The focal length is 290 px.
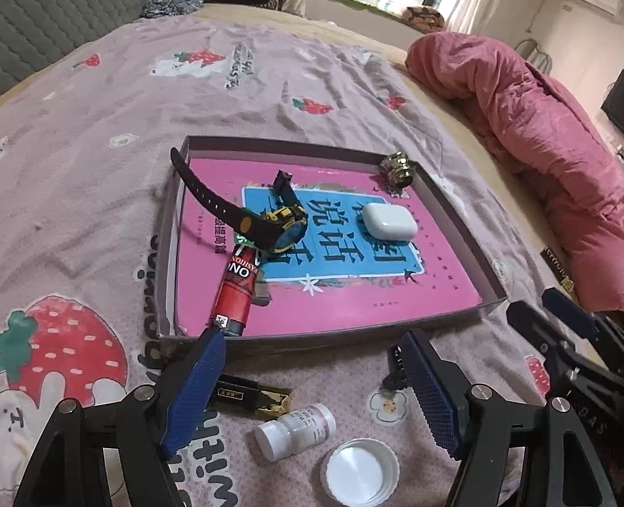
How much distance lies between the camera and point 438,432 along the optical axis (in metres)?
0.072

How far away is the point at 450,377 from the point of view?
0.265 feet

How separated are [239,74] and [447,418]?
573mm

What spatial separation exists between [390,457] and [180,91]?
52.1cm

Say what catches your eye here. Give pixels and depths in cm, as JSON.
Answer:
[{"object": "tray", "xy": [459, 224], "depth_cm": 31.5}, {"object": "earbud case", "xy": [390, 220], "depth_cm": 28.7}, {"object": "bottle", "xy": [295, 429], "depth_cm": 15.2}]

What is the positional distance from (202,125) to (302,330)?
0.294 meters

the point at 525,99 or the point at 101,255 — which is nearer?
the point at 101,255

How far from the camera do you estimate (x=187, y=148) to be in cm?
28.0

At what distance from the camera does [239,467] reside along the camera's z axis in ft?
0.467

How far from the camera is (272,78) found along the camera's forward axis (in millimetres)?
479

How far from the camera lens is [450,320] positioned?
0.228m

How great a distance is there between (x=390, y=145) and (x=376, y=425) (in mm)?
411

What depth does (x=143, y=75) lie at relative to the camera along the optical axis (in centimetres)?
38.4

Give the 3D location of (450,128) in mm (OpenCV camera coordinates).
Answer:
(367, -334, 670)

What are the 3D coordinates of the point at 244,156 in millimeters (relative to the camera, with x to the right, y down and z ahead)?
(-76, -110, 314)

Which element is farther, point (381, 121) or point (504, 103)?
point (504, 103)

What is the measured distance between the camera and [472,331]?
0.825ft
